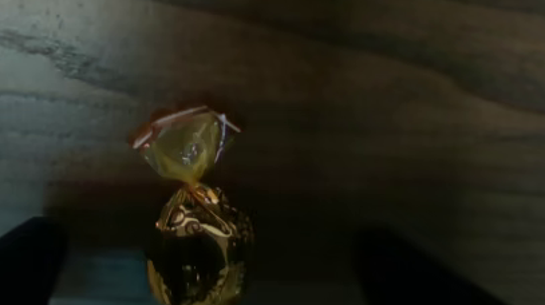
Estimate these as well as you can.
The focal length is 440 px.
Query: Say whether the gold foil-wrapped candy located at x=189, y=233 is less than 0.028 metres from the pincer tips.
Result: Yes
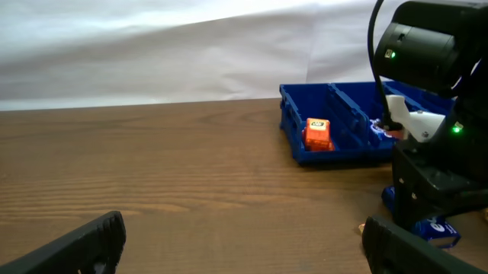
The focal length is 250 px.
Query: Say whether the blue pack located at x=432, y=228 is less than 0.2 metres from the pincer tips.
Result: No
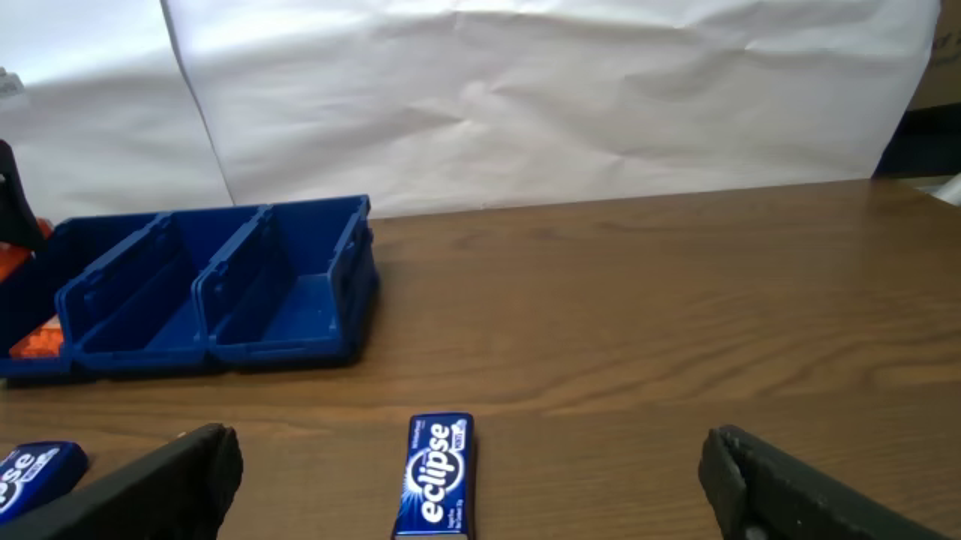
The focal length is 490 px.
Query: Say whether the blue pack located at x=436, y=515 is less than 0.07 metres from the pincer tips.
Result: No
